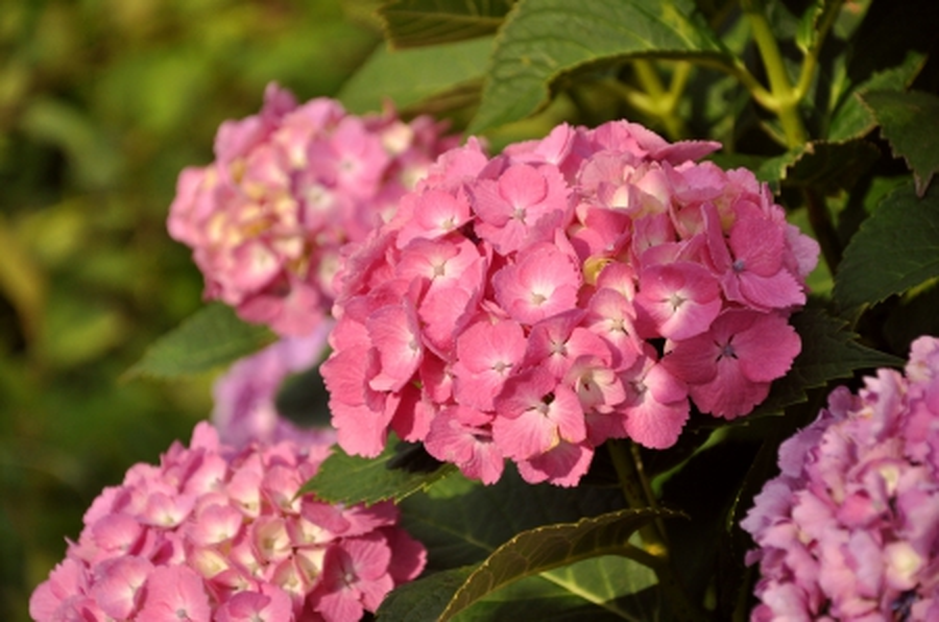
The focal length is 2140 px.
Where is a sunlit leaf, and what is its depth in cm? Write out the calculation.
Position in the image: (376, 474)
Edges: (303, 485), (451, 466)
Span in pixels = sqrt((451 - 303)**2 + (485 - 466)**2) = 149 px
True span ~ 5.0 cm
Distance from the camera = focal length * true span / span in pixels = 2140 * 5.0 / 149 = 71.8 cm
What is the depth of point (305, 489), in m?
0.724
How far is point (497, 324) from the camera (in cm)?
64.7
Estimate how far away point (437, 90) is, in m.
0.982
